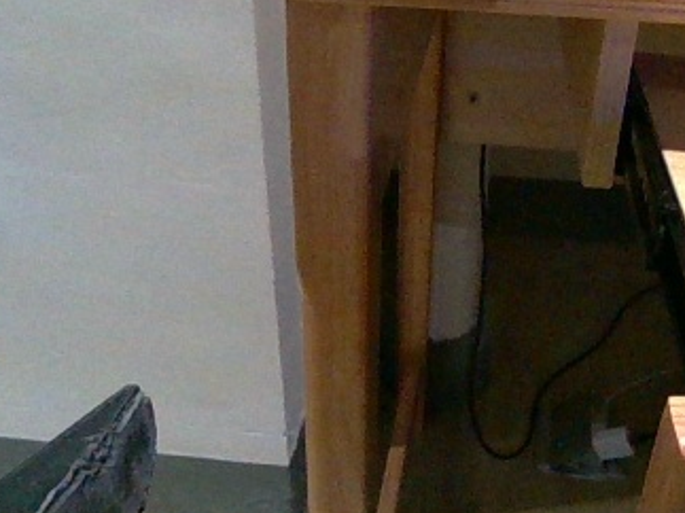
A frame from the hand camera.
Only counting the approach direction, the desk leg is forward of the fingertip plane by 27.0 cm.
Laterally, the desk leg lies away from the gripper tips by 4.3 cm left.
